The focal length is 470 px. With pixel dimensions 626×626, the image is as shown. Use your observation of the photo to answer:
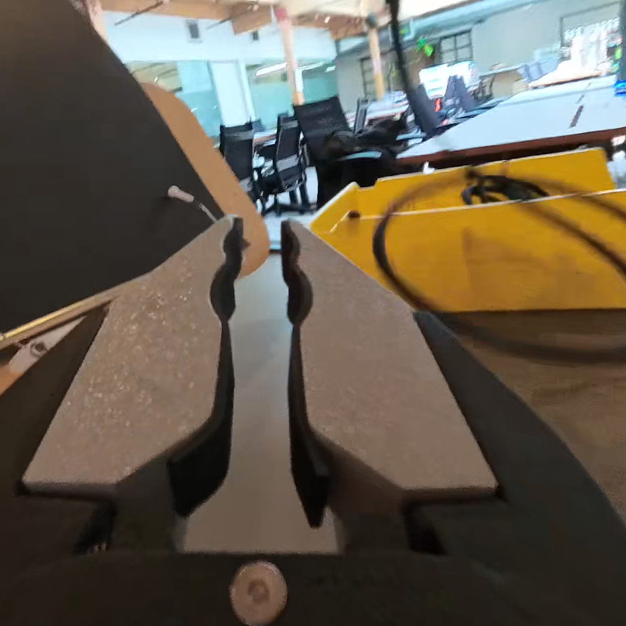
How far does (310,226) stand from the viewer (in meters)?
0.45

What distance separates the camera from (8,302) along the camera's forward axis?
305mm

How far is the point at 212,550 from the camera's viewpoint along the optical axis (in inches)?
10.28

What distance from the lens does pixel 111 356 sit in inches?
3.24

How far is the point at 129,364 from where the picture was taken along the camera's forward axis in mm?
81

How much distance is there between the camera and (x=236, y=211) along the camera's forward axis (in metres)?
0.47

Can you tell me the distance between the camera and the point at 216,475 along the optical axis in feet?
0.26

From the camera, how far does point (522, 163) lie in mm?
568

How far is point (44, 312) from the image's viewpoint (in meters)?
0.32

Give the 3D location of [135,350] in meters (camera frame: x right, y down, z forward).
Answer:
(-0.033, 0.006, 0.084)
